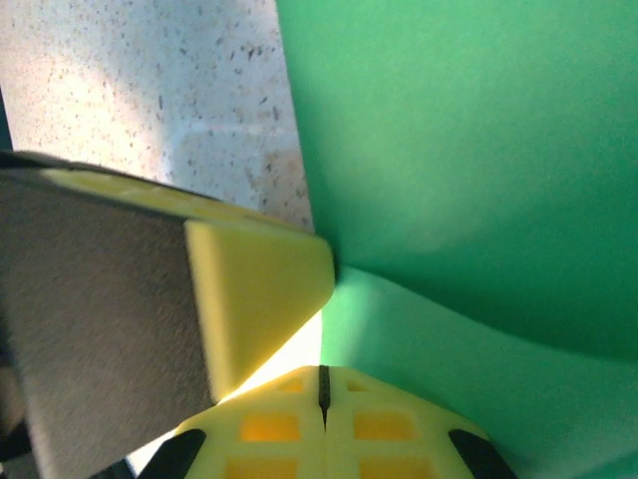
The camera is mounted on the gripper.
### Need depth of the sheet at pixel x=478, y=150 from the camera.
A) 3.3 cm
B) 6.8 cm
B

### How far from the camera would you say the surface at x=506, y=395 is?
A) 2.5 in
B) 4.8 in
A

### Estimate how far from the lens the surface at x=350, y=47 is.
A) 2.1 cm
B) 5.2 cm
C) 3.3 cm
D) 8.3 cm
D

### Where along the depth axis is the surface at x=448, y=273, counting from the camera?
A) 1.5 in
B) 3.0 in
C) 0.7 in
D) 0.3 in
B

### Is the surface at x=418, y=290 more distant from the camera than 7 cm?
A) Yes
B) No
A

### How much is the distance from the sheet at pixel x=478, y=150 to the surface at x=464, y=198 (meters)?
0.009 m.

